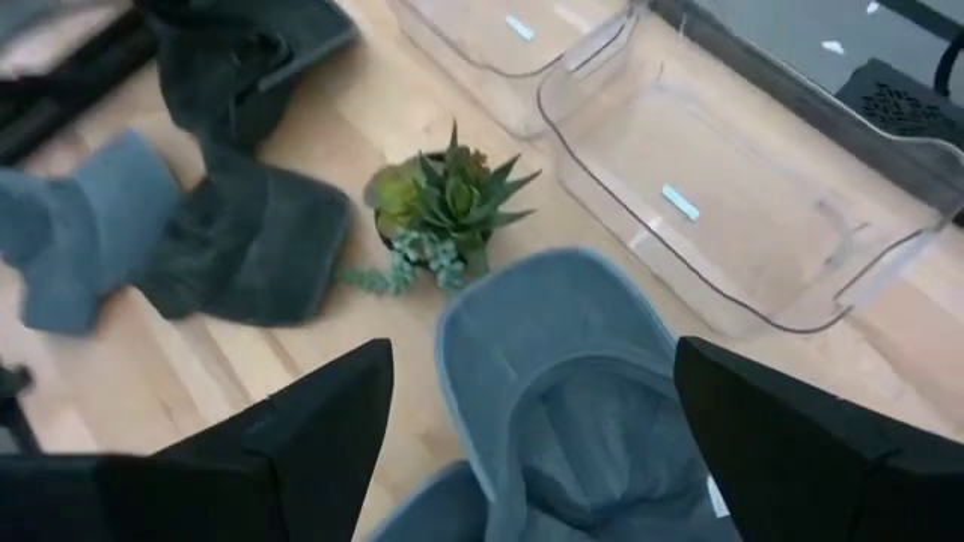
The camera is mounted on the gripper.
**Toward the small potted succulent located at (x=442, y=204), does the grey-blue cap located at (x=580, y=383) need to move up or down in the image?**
Up.

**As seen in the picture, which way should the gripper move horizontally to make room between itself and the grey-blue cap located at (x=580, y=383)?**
Left.

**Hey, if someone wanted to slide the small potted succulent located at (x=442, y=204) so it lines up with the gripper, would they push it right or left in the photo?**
Right.

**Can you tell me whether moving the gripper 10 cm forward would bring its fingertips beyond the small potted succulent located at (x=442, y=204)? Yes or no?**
No.

